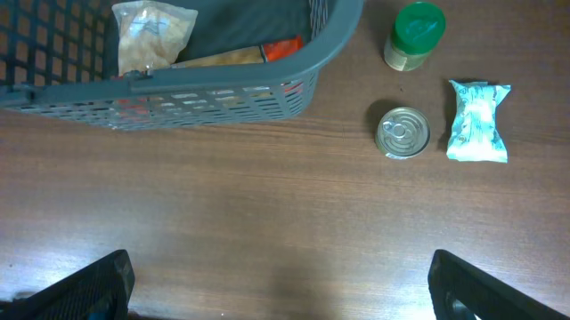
Is the green-lidded jar at (419, 29) further left than the gripper is?
A) Yes
B) No
B
Is the pale green packet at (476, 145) within a radius of 21 cm around the gripper fingertips?
A) Yes
B) No
B
After a 60 cm push forward along its pointing axis, is the end effector still shy of the small metal can at (403, 133)?
A) No
B) Yes
A
After going 20 cm forward, am I still short of the green-lidded jar at (419, 29)?
A) Yes
B) No
A
Vertical offset of the green-lidded jar at (419, 29) w.r.t. gripper axis, gripper frame.
A) 7.0 cm down
B) 7.0 cm up
B
